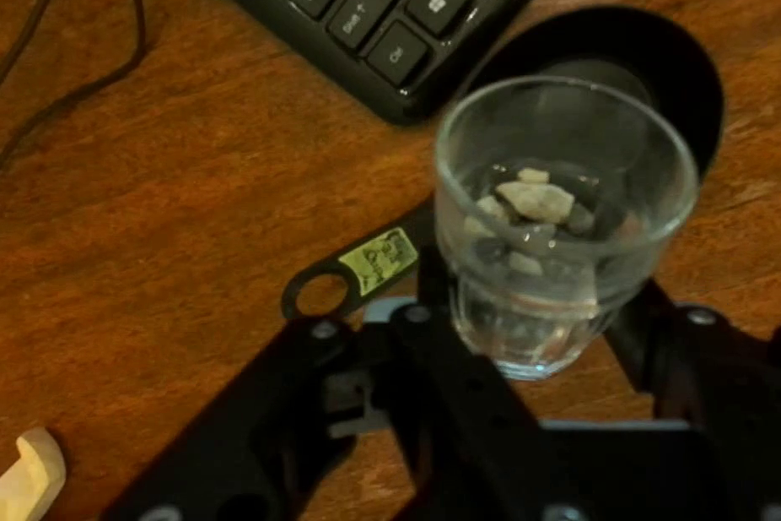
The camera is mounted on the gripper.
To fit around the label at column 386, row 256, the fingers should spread 0.016 m.
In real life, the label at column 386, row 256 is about 0.024 m long.
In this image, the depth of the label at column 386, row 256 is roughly 0.223 m.
